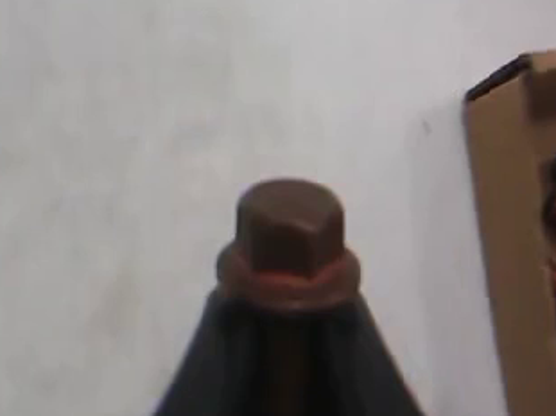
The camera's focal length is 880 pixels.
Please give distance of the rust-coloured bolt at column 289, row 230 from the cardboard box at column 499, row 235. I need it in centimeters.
around 19.8 centimeters

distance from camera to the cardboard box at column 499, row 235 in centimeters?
around 29.0 centimeters

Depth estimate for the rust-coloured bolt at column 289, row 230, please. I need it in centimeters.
around 10.4 centimeters

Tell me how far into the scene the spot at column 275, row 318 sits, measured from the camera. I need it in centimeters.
around 10.6 centimeters

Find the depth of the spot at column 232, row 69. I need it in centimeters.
around 27.0 centimeters

